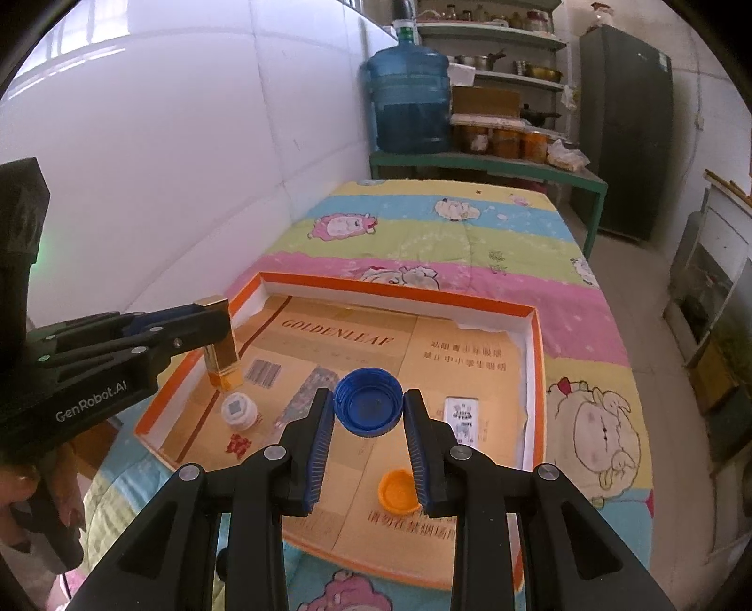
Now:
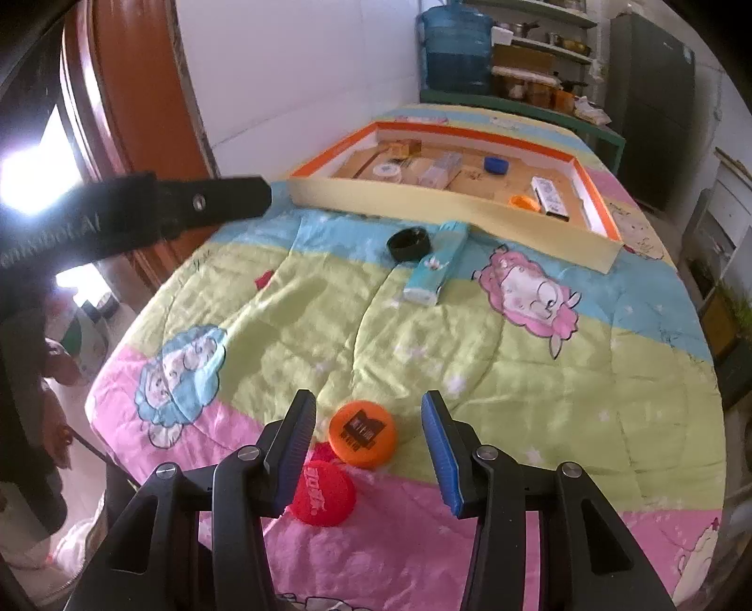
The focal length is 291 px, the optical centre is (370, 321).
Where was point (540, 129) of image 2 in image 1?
[502, 209]
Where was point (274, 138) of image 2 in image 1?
hidden
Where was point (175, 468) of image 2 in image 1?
on the gripper
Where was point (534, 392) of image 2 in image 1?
out of view
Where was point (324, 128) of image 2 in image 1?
[213, 275]
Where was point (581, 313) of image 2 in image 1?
out of view
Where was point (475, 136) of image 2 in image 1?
[383, 292]
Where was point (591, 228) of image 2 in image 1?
hidden
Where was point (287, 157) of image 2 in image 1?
hidden
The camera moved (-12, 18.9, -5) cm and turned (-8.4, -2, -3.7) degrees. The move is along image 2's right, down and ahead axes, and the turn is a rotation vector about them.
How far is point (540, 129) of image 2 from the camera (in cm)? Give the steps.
Match in image 1: (502, 209)
Lens distortion: too large to triangulate
Estimated depth ~ 48.1 cm
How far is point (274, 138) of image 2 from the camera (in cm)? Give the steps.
Match in image 1: hidden, so can't triangulate
Estimated depth ~ 30.8 cm
